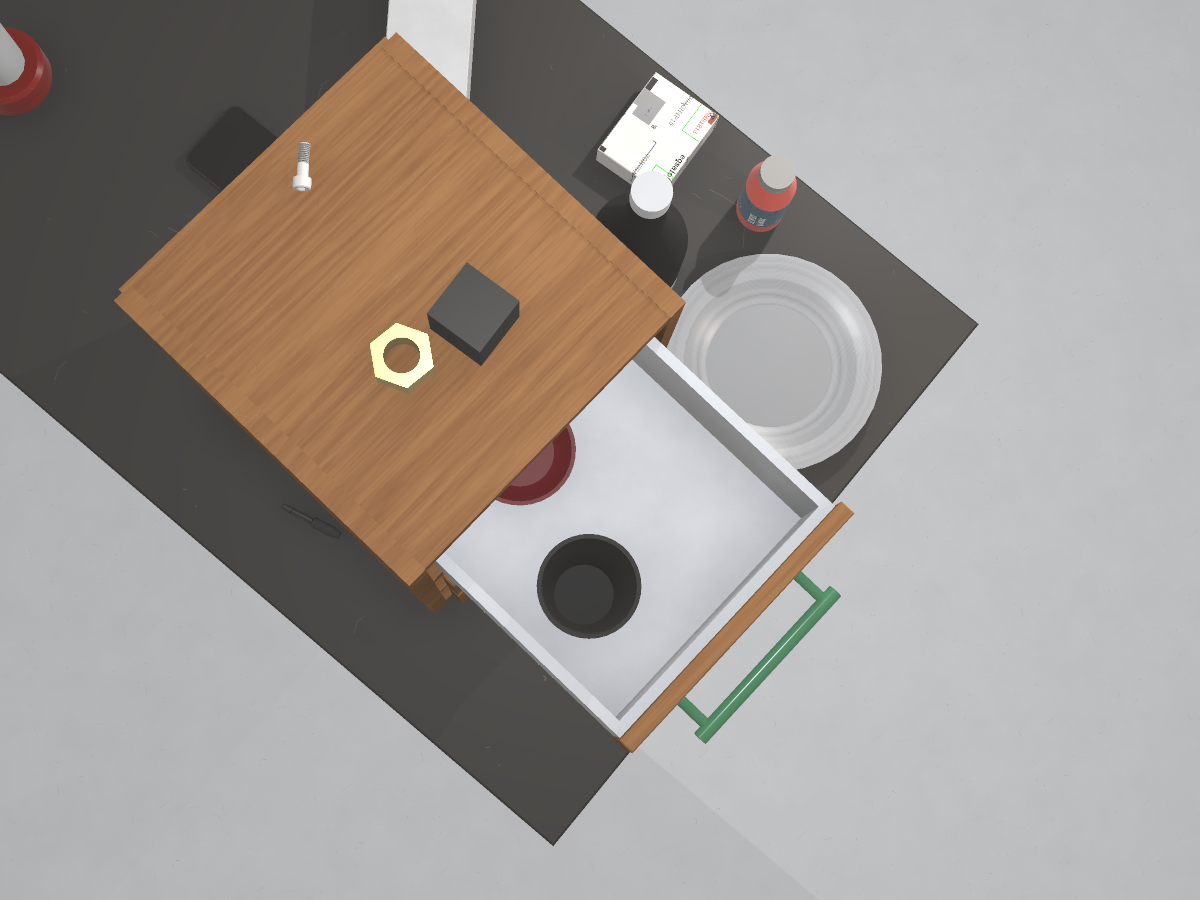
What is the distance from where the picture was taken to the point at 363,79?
3.593ft

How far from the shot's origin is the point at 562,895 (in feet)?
7.153

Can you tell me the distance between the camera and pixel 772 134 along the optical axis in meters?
2.369

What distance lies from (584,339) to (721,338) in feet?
1.199

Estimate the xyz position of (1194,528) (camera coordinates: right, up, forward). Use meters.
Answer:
(0.860, -0.114, 2.308)

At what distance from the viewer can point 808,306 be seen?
56.09 inches

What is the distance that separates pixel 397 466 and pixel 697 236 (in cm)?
48.7

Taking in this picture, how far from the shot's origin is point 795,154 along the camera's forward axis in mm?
2366

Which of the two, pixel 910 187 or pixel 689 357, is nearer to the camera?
pixel 689 357

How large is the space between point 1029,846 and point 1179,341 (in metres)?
0.768

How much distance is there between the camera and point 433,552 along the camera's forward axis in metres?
1.047

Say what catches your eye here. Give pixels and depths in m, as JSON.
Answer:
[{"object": "block", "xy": [473, 314], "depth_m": 1.029}, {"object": "box", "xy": [657, 132], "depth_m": 1.420}]

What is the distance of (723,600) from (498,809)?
1131 millimetres

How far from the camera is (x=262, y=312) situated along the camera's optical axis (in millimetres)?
1066

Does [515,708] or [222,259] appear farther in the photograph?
[515,708]

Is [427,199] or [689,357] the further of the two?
[689,357]

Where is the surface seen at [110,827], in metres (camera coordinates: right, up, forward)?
(-0.664, -0.512, 2.163)

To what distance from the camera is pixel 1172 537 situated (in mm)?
2304
